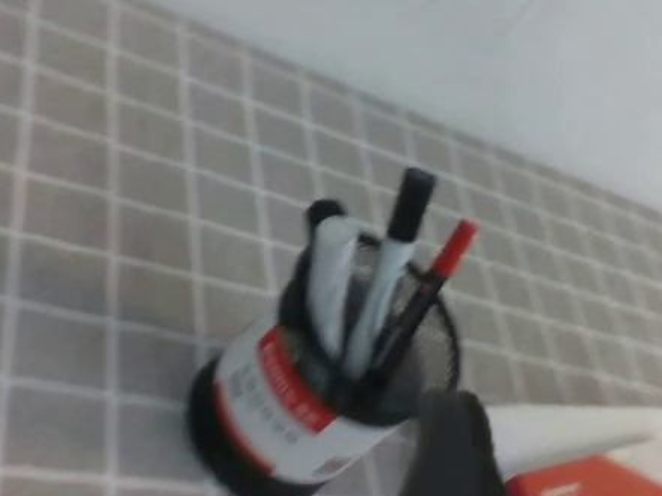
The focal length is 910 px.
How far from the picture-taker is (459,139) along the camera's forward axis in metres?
0.731

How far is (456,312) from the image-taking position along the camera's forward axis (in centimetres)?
59.4

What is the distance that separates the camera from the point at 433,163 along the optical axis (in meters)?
0.686

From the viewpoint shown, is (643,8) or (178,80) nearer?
(178,80)

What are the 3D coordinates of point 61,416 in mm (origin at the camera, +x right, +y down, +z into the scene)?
(-114, 71, 387)

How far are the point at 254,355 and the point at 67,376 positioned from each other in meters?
0.085

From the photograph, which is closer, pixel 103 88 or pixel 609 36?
pixel 103 88

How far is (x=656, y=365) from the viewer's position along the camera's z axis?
70.2 centimetres

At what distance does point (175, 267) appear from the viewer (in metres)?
0.476

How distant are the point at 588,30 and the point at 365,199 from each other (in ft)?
0.769

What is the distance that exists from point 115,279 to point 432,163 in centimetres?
30.8

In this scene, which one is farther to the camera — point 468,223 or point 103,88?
point 103,88

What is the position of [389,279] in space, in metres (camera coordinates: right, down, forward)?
(0.026, 0.014, 0.396)

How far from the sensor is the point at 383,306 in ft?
1.304

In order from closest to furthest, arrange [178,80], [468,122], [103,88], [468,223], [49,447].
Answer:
[49,447], [468,223], [103,88], [178,80], [468,122]

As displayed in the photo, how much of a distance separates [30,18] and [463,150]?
0.343 meters

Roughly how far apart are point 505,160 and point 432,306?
0.356m

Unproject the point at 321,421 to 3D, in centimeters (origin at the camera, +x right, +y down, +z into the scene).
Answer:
(-0.4, 7.2, 37.8)

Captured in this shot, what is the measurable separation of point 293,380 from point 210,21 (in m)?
0.335

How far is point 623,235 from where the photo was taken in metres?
0.802

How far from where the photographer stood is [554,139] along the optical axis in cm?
77.9

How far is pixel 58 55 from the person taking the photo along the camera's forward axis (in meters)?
0.522

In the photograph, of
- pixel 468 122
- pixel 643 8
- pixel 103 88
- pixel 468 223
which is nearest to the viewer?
pixel 468 223
